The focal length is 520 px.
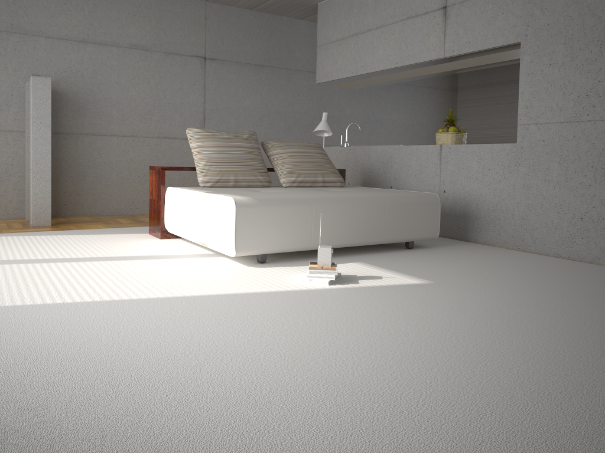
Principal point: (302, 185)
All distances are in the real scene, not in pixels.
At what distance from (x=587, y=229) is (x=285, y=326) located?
122 inches

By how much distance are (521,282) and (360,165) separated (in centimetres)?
356

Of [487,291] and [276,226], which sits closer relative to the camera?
[487,291]

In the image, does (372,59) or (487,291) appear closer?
(487,291)

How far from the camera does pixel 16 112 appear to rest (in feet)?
21.4

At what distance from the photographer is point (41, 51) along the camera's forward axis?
21.7ft

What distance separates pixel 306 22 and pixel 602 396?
7.77 m

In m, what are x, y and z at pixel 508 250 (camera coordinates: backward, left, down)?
(-4.88, -1.92, 0.62)

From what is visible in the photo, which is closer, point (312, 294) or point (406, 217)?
point (312, 294)

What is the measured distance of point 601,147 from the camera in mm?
4275

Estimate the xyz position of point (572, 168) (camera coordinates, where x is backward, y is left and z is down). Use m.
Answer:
(-4.48, -2.32, -0.14)

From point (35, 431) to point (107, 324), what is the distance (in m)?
0.99

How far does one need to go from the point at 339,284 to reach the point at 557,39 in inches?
119

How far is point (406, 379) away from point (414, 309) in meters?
0.95

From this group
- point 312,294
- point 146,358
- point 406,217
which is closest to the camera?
point 146,358

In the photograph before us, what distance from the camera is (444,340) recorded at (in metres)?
2.35

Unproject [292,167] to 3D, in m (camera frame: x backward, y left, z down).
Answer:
(-5.50, 0.11, -0.18)

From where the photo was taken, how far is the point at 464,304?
298 cm

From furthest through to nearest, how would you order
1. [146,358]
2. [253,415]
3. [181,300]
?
1. [181,300]
2. [146,358]
3. [253,415]

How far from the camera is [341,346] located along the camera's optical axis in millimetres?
2249

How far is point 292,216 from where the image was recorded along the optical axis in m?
4.05

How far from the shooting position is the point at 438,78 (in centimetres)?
1041

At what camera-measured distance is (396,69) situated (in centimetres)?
644
